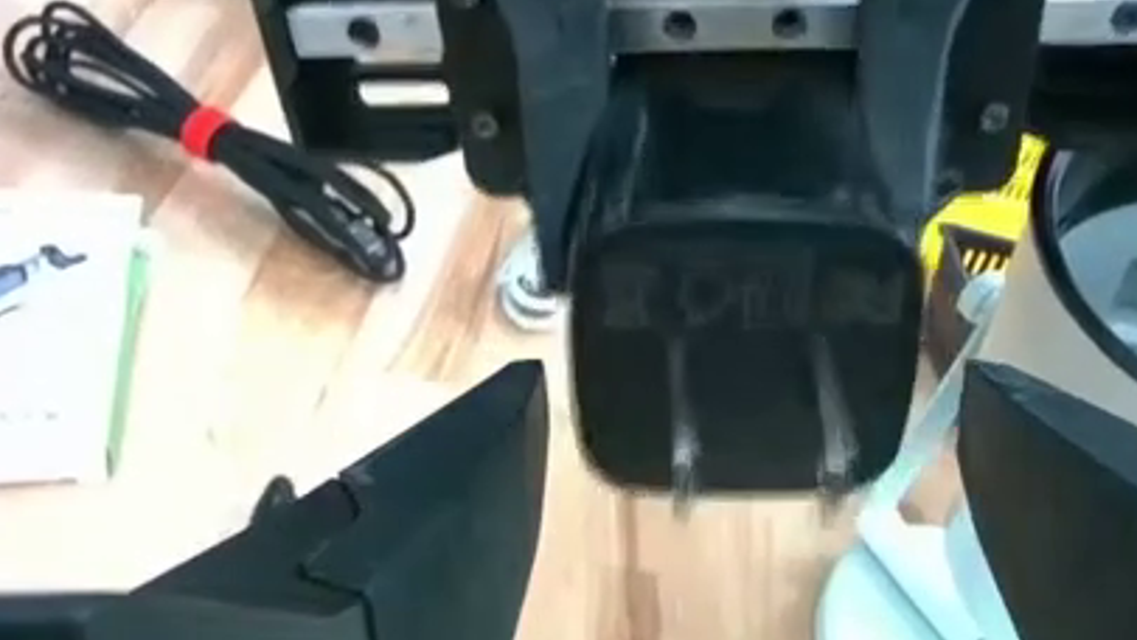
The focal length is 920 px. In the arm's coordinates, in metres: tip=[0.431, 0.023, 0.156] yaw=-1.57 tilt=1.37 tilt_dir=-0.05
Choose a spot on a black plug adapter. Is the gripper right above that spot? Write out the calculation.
Black plug adapter: pixel (734, 327)
Where the gripper would land: (774, 407)
Gap right in the picture ≈ -0.011 m
Gap up in the picture ≈ -0.010 m (measured parallel to the ground, though from here the point appears above the landing spot)
Picture right, in the arm's axes = (cos(yaw), sin(yaw)) = (cos(-1.57), sin(-1.57)) = (0.001, -1.000)
Picture up, in the arm's axes = (-sin(yaw), cos(yaw)) = (1.000, 0.001)
Move = gap right · picture right + gap up · picture up = -0.011 · (0.001, -1.000) + (-0.010) · (1.000, 0.001) = (-0.010, 0.011) m
New position = tip + move = (0.431, 0.023) + (-0.010, 0.011) = (0.421, 0.034) m
Distance to move = √((-0.010)² + 0.011²) = 0.015 m
Lined up (within 0.02 m)? 0.015 < 0.02, so yes
